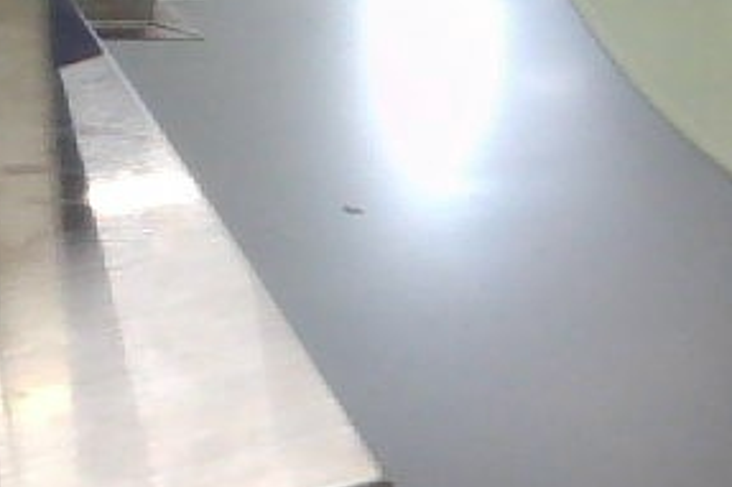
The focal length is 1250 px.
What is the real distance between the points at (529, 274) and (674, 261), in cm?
22.9
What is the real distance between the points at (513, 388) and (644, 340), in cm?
21.3
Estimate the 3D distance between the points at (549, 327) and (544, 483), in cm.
33.7
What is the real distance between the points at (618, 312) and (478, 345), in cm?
21.4
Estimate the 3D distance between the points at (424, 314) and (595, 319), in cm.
24.3
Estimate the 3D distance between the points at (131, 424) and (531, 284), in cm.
161.0
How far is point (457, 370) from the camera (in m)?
1.675
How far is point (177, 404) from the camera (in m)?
0.328
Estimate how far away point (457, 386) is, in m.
1.654
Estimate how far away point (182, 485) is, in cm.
29.8
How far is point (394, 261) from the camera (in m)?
1.948
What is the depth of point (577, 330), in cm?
177.3
